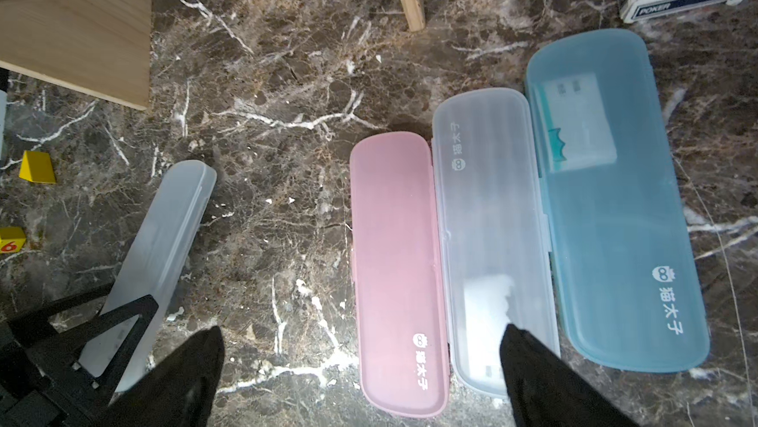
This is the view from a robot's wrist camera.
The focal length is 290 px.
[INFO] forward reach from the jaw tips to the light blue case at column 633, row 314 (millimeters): 70
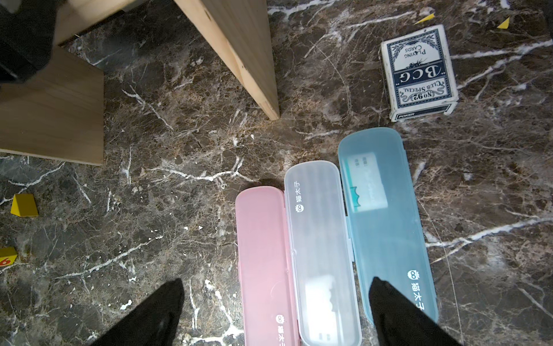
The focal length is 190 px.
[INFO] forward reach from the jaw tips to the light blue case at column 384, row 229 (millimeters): 116
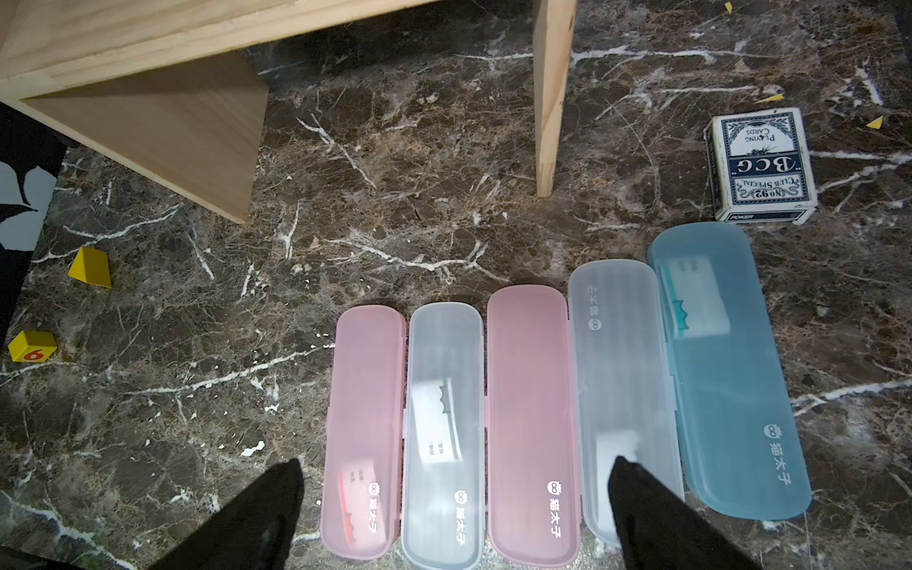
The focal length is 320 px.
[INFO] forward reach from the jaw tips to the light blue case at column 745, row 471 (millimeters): 98
